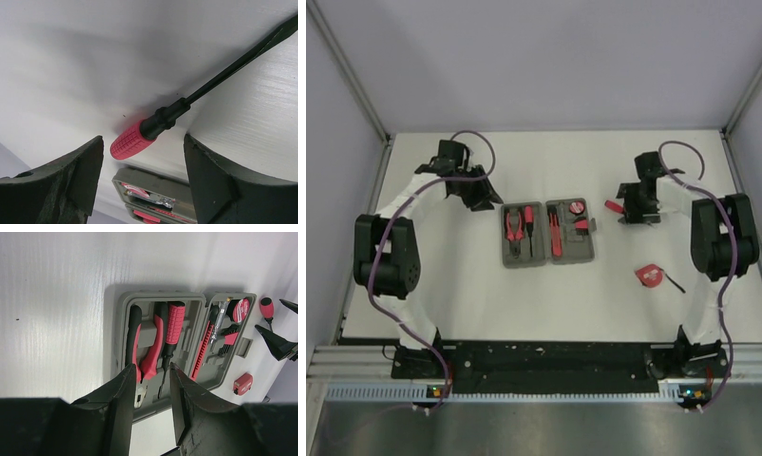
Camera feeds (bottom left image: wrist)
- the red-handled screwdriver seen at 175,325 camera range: 233 millimeters
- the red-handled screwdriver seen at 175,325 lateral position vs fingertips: 29 millimeters right
